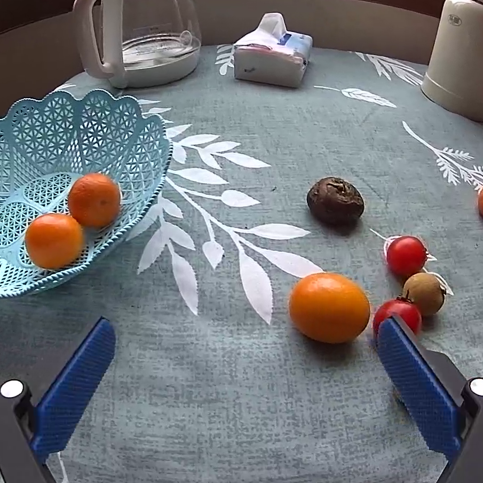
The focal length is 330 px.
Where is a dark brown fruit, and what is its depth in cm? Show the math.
Position in the image: (334, 202)
Edge pixels: (309, 189), (361, 215)
Apparent size = √((361 − 309)² + (215 − 189)²) = 58 px
Real size ≈ 4.2 cm
Depth = focal length × real size ÷ apparent size = 330 × 4.2 ÷ 58 = 23.9 cm
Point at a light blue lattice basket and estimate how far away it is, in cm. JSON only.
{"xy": [17, 165], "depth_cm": 25.0}
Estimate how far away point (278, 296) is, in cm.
19.5
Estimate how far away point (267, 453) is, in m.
0.13
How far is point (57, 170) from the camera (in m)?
0.27
